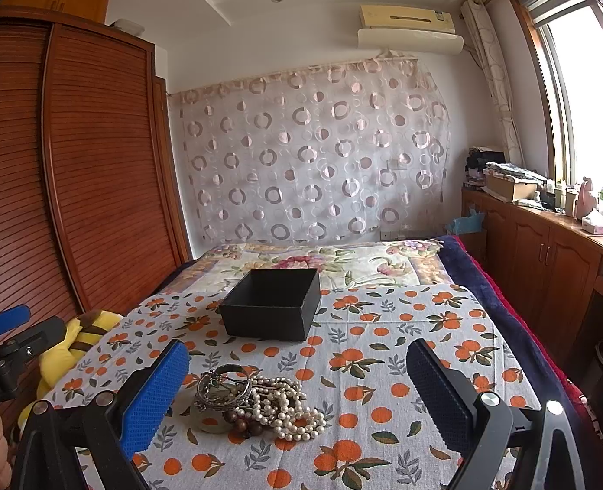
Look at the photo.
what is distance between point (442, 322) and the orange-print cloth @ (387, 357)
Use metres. about 0.115 metres
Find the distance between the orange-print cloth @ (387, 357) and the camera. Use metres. about 0.300 metres
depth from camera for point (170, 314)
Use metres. about 0.465 metres
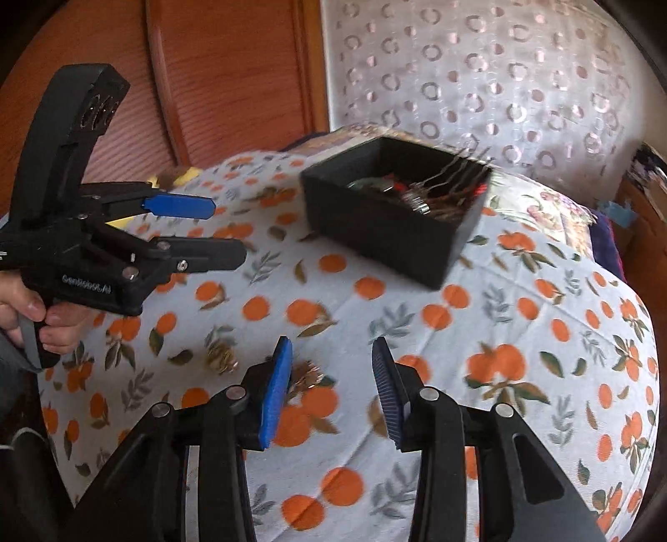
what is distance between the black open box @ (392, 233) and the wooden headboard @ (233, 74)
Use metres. about 1.000 metres
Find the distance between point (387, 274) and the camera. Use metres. about 0.184 metres
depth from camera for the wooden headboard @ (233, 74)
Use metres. about 0.679 metres
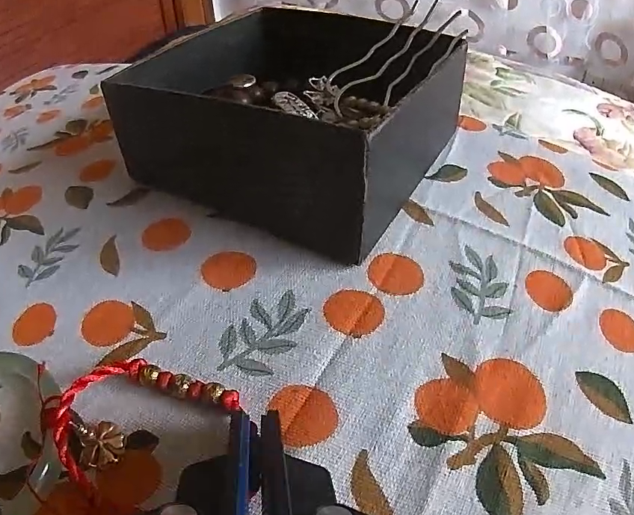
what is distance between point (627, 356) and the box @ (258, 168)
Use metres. about 0.155 metres
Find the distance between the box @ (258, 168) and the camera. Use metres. about 0.162 metres
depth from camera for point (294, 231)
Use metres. about 0.174 metres
